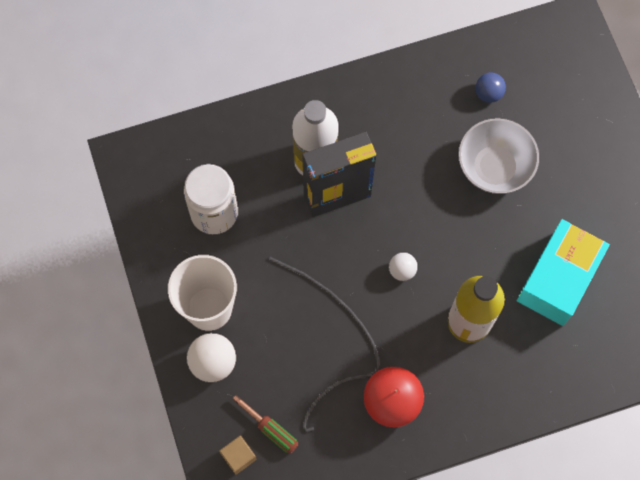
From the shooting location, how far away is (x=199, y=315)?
1740 mm

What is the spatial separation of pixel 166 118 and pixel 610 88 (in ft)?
2.209

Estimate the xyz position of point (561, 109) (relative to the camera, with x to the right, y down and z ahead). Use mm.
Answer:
(364, -197, 1844)

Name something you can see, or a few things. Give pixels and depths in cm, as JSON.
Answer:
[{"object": "ball", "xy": [211, 357], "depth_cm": 165.9}, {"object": "cup", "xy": [203, 291], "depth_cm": 175.1}]

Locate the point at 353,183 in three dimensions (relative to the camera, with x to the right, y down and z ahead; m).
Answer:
(0.047, -0.079, 1.714)

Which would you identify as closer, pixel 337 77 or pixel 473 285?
pixel 473 285

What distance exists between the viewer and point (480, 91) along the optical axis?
5.960ft

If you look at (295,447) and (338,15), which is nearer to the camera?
(295,447)

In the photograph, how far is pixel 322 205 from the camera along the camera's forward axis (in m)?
1.754

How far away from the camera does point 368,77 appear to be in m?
1.859

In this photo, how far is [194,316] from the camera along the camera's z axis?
174.0 centimetres

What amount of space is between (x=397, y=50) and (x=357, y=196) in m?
0.256

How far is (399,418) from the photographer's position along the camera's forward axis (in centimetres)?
164.0

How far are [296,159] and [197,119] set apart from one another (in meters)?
0.174

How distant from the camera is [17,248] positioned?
8.061 ft

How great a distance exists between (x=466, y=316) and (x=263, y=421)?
31.5cm

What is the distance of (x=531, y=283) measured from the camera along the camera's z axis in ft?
5.564

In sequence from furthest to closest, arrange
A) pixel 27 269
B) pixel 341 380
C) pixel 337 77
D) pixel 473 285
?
pixel 27 269 > pixel 337 77 > pixel 341 380 > pixel 473 285
